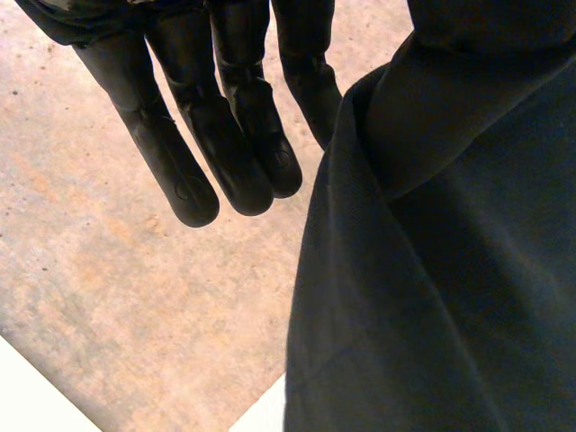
1. Depth reading at the point at 13,365 in centimetres?
59 cm
2. Find the distance between the point at 98,299 and the camera. (in centimetres)
66 cm
3. I want to know how far the point at 127,314 is from the point at 251,288. (in centimetres)
24 cm
4. How far is the point at 40,207 from where the picture was taken in centimetres?
64 cm
